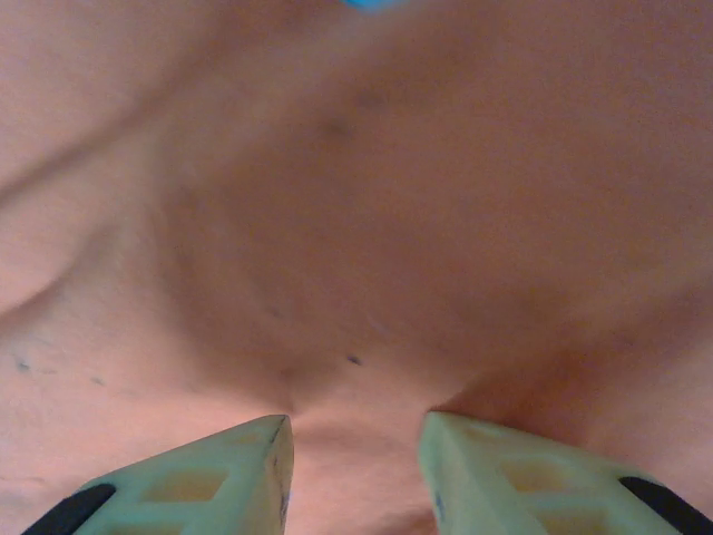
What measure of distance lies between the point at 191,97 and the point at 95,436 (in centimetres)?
10.6

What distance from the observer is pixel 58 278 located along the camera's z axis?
115 millimetres

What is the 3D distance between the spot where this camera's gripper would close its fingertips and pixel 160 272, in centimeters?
6.0

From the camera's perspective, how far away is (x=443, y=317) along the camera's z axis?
3.23 inches

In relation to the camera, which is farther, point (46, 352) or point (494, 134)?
point (46, 352)

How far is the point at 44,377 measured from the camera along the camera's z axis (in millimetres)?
130

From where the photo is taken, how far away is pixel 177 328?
10.6 cm

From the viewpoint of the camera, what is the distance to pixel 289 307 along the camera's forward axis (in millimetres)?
93

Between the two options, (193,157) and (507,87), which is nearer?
(507,87)

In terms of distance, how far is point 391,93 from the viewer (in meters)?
0.074

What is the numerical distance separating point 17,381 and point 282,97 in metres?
0.128

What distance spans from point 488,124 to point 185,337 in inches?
3.27

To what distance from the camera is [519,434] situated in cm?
7.7

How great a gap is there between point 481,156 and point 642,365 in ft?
0.146

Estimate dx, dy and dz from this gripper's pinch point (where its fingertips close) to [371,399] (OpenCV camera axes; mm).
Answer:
(1, -8, -1)

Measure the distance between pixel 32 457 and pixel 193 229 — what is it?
0.115m

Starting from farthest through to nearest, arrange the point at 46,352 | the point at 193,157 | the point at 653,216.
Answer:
the point at 46,352 → the point at 193,157 → the point at 653,216

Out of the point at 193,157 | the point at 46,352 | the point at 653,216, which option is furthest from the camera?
the point at 46,352

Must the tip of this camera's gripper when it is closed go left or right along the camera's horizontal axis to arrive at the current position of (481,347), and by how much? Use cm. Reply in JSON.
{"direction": "right", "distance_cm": 2.2}

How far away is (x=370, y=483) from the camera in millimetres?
99

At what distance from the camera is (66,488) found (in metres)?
0.144

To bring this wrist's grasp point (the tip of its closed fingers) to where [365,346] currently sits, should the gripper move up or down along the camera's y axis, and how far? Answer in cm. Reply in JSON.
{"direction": "up", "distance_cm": 1.9}

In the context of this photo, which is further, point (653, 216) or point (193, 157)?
point (193, 157)

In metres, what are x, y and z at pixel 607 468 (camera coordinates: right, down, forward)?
(0.038, 0.031, 0.065)

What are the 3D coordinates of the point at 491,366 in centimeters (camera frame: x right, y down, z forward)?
(2.5, 1.9, 8.2)

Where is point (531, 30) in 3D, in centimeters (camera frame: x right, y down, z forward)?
(2.6, -3.5, 6.4)

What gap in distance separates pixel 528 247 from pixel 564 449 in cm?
3.4
